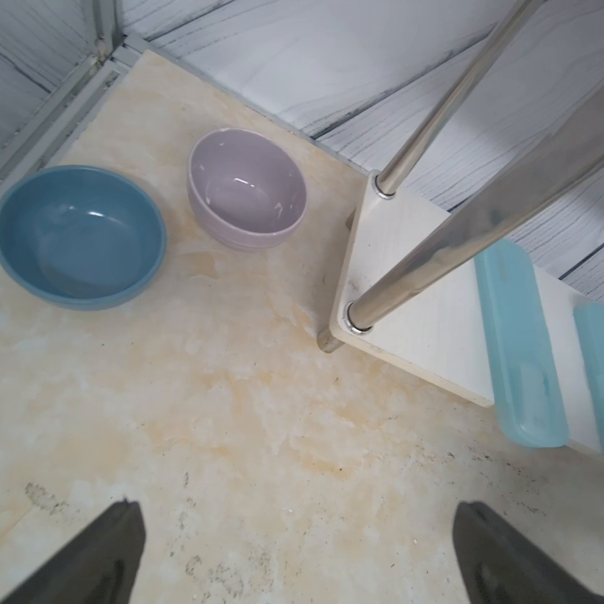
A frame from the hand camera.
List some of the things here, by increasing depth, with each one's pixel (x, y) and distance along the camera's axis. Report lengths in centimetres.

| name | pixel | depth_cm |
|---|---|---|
| light blue tray | [529, 404] | 31.8 |
| light purple bowl | [244, 190] | 35.3 |

